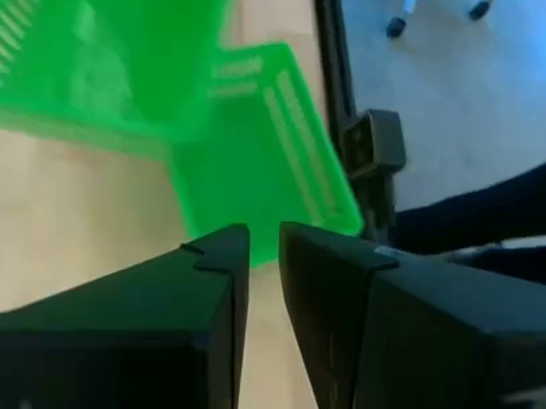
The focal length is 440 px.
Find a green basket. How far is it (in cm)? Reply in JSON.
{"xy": [258, 173], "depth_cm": 37.7}
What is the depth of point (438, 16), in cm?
167.8
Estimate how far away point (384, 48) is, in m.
1.558
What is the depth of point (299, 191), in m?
0.359
